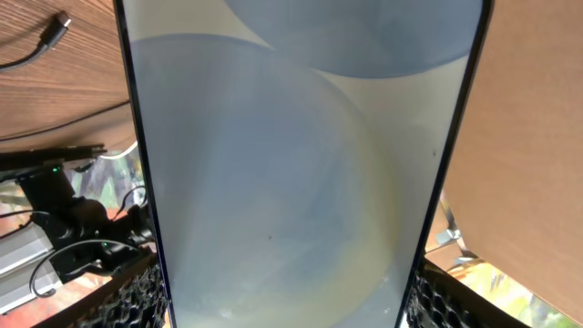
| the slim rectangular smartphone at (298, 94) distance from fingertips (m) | 0.06 |
